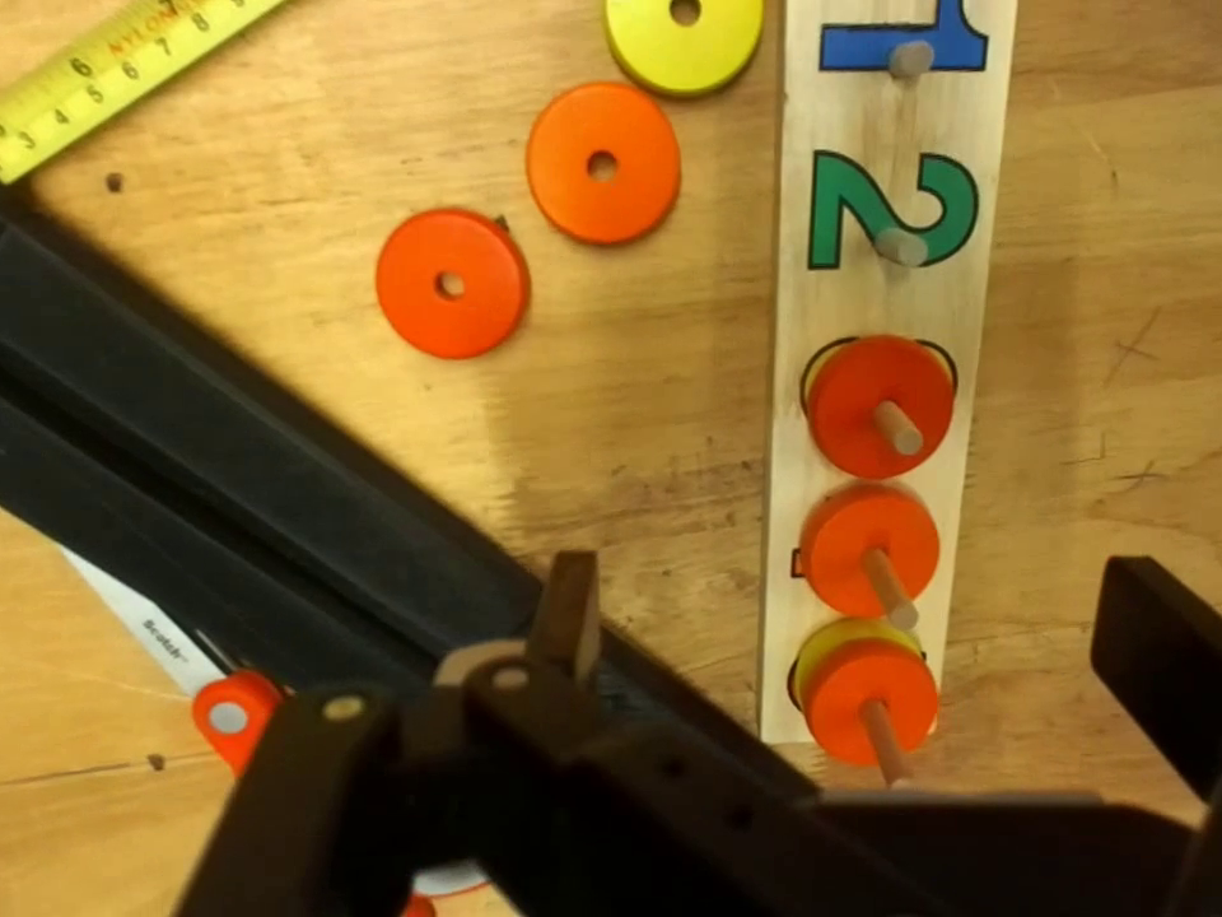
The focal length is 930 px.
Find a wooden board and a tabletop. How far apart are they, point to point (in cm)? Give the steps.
Wooden board: pixel (876, 303), depth ~ 23.5 cm
Tabletop: pixel (1207, 292), depth ~ 25.2 cm
Difference across the image ~ 9.3 cm
Depth difference = 25.2 - 23.5 = 1.7 cm
Distance = sqrt(difference across the image**2 + depth difference**2) = sqrt(9.3**2 + 1.7**2) = 9.5 cm
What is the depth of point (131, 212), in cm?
22.8
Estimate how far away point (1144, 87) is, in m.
0.232
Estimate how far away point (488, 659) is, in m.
0.118
